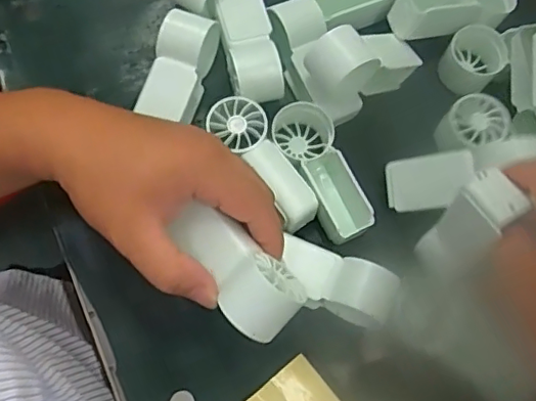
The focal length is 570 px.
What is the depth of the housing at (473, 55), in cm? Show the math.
Endpoints: (498, 32), (444, 86)
Actual span ≈ 5.4 cm
Apparent span = √((498 − 444)² + (86 − 32)²) = 76 px
Depth = focal length × actual span / apparent span = 570 × 5.4 / 76 = 40.5 cm
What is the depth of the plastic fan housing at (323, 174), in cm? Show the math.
Endpoints: (287, 104), (359, 235)
Actual span ≈ 9.8 cm
Apparent span = √((359 − 287)² + (235 − 104)²) = 149 px
Depth = focal length × actual span / apparent span = 570 × 9.8 / 149 = 37.5 cm
